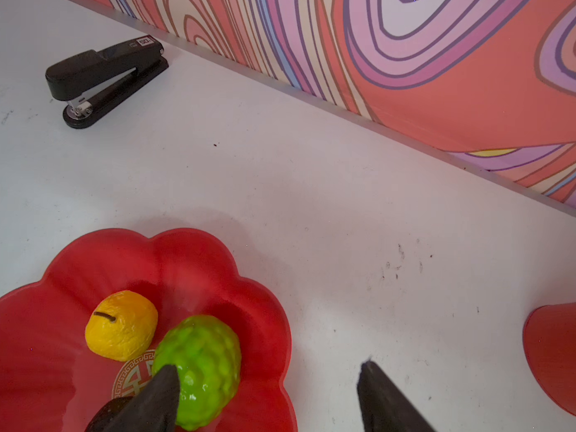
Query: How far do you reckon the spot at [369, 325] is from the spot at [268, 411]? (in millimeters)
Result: 135mm
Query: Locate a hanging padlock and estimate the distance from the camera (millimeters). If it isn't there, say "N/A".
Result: N/A
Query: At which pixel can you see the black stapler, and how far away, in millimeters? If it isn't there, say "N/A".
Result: [106, 80], 323mm
